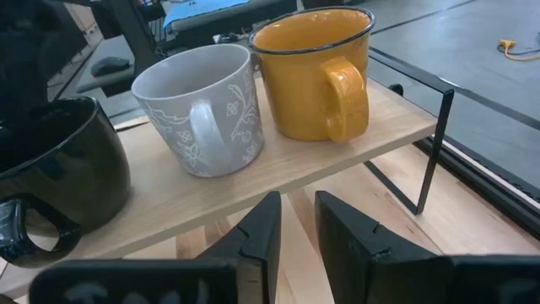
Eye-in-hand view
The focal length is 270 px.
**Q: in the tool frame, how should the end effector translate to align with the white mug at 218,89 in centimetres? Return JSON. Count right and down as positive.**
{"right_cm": -4.8, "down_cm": -3.0}

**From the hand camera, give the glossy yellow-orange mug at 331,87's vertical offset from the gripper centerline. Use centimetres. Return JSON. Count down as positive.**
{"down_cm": -2.9}

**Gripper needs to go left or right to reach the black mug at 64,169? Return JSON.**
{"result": "left"}

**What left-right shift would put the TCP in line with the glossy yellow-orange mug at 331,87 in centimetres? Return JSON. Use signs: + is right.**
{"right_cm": 3.7}

